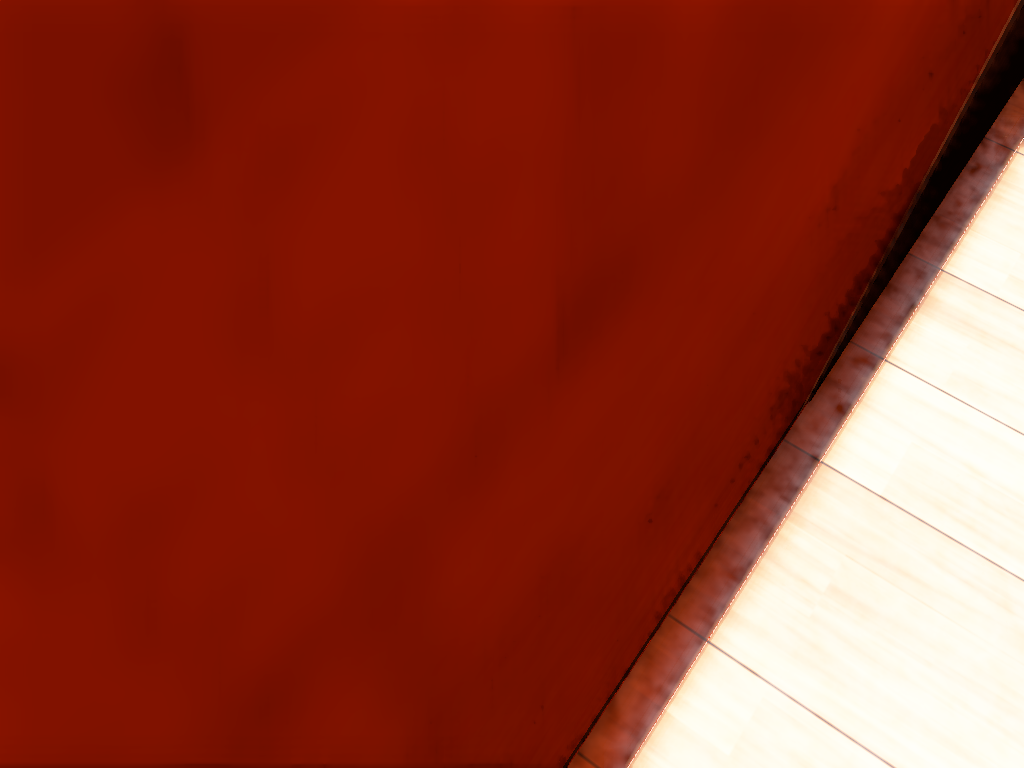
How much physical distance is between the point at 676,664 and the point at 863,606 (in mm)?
348

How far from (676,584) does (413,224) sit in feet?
4.266

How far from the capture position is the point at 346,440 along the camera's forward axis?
192 mm

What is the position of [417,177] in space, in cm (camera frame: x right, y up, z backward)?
(-1.6, 3.5, -16.1)

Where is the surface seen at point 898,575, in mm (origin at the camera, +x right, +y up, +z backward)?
(684, -339, -1665)

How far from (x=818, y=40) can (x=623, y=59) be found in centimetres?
17.7

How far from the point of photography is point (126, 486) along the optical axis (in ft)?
0.452

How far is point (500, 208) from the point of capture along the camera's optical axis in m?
0.195

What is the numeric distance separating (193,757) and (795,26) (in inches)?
11.06

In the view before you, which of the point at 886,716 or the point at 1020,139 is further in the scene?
the point at 1020,139

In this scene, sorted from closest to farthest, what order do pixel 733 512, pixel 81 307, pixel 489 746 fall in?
pixel 81 307
pixel 489 746
pixel 733 512

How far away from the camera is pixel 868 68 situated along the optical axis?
1.537ft

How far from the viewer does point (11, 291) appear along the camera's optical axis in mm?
102

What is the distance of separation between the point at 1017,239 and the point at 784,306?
1.635m

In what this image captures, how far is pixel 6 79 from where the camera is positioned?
0.291ft

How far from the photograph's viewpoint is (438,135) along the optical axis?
15.9 centimetres

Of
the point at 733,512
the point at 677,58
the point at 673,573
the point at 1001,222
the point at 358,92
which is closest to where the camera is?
the point at 358,92

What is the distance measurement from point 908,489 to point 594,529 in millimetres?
1424

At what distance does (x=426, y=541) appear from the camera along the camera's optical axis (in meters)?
0.272

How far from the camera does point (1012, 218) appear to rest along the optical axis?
207.3 cm

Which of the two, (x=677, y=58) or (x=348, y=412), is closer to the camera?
(x=348, y=412)

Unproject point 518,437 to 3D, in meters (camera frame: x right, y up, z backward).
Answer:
(0.002, -0.017, -0.294)

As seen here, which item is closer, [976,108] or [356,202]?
[356,202]
